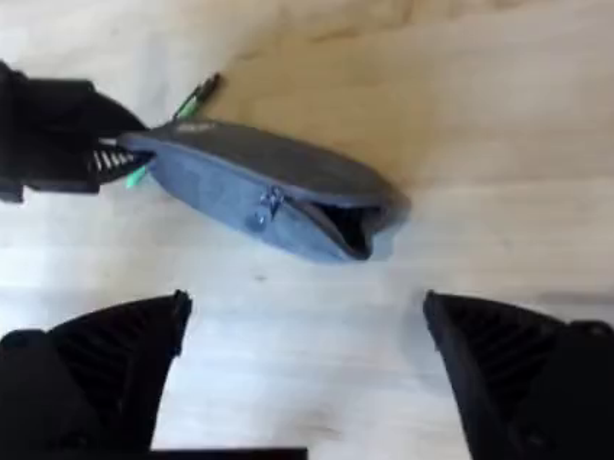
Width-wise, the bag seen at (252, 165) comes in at 8 cm.
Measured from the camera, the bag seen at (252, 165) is 38 cm away.
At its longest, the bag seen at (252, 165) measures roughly 22 cm.
